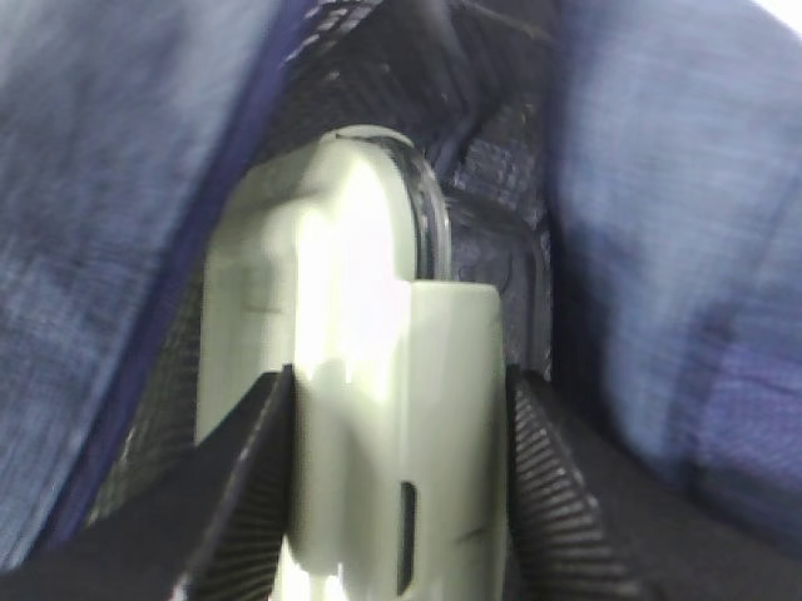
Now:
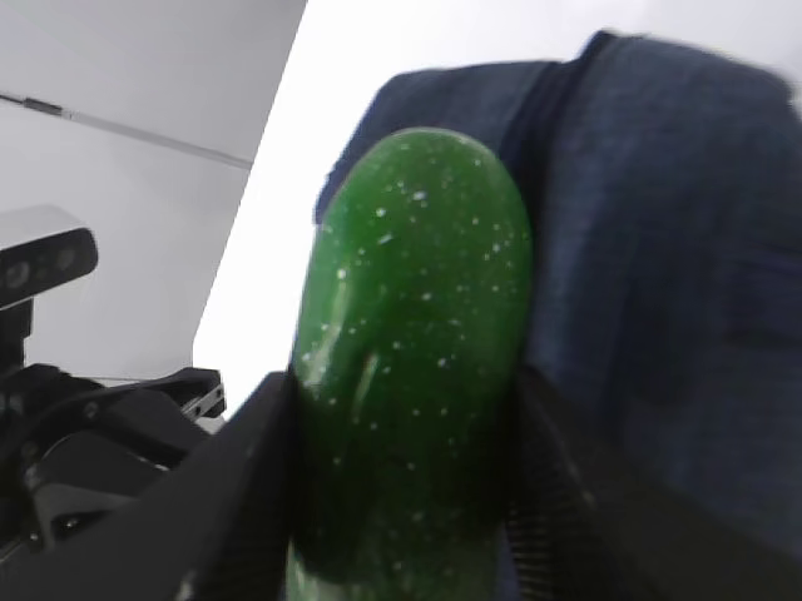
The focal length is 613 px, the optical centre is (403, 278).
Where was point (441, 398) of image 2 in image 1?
moved
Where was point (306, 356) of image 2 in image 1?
moved
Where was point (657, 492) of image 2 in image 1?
on the gripper
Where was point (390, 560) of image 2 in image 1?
moved
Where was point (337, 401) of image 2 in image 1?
moved
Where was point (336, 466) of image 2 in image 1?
moved
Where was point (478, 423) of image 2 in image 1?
moved
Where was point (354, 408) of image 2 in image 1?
moved
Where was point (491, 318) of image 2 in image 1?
moved
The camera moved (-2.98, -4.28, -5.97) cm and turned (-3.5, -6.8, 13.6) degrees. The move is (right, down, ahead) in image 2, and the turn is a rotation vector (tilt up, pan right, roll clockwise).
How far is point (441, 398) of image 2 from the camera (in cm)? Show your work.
Match in image 1: it moved, so can't triangulate
Estimated depth ~ 9.8 cm
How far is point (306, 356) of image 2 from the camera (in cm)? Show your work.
Match in image 1: it moved, so can't triangulate
Estimated depth ~ 10.4 cm
